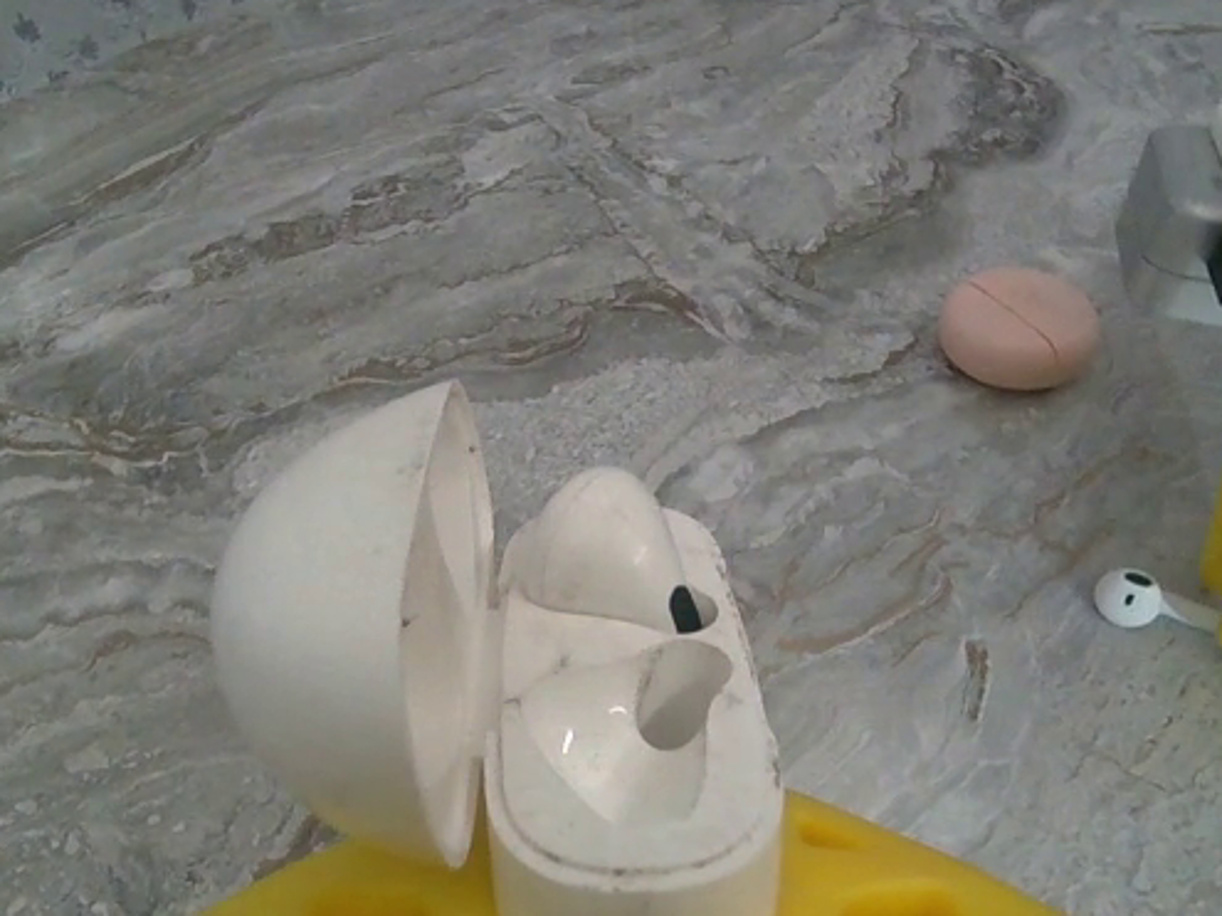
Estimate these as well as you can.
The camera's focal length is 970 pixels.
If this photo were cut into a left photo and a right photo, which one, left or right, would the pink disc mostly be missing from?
Left.

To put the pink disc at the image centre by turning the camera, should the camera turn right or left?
Right.

